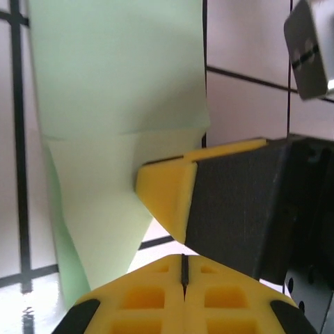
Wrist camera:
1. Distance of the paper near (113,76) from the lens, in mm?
131 mm.
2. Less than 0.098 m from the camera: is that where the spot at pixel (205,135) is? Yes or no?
No.
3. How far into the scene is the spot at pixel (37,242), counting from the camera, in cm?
11.5 cm.
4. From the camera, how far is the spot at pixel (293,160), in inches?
4.1 in.
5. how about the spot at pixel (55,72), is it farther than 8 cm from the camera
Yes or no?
Yes.
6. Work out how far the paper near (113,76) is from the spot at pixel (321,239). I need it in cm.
11.4 cm.
